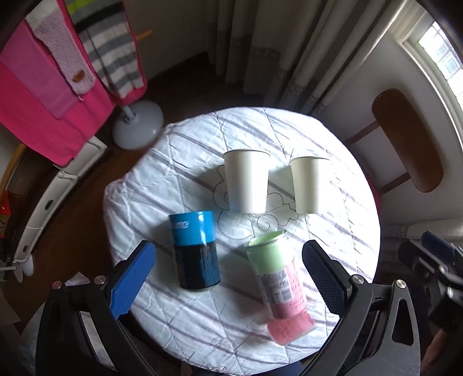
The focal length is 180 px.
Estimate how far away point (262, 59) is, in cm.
76.1
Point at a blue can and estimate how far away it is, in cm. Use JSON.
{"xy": [195, 249], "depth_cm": 21.7}
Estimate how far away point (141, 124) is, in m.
0.98
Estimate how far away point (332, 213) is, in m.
0.30
